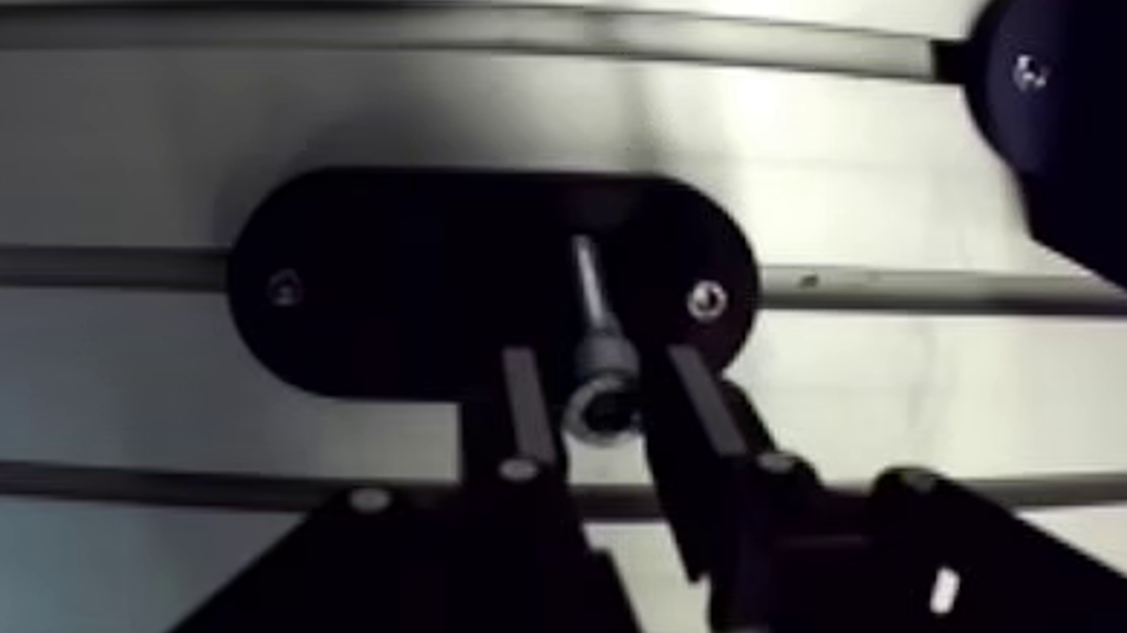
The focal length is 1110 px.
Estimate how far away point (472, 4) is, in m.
0.207
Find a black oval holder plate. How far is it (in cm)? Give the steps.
Location: (400, 267)
Endpoints: (229, 280), (757, 293)
Span in the image = sqrt((757 - 229)^2 + (293 - 280)^2) = 528 px
Physical span ≈ 10.3 cm
Distance from the camera = focal length * physical span / span in the image = 1110 * 10.3 / 528 = 21.7 cm
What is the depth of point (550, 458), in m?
0.143
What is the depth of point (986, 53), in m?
0.198
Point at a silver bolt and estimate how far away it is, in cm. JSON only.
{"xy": [703, 299], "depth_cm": 21.2}
